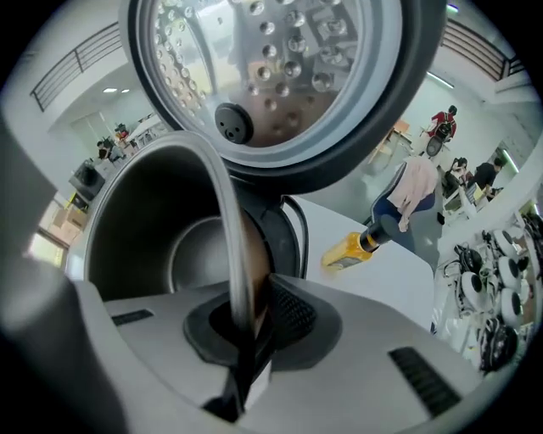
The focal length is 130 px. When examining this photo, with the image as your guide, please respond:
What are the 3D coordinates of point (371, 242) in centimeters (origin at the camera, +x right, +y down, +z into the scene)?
(14.8, 4.5, 15.7)

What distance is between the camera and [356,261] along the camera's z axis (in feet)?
0.64

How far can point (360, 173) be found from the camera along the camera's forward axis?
1.62m

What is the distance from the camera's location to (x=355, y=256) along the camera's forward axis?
0.18 metres

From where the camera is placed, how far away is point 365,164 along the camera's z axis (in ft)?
5.65

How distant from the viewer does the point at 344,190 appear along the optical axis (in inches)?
57.33

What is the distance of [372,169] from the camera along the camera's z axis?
1.68 metres

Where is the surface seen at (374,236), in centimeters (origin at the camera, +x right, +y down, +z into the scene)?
(14.6, 3.3, 14.9)

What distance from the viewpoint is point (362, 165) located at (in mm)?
1706

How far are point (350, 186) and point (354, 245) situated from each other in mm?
1646

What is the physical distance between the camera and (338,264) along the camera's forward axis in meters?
0.24

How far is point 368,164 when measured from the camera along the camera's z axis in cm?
174.6

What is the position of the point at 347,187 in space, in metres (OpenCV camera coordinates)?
(0.986, -0.318, 1.476)
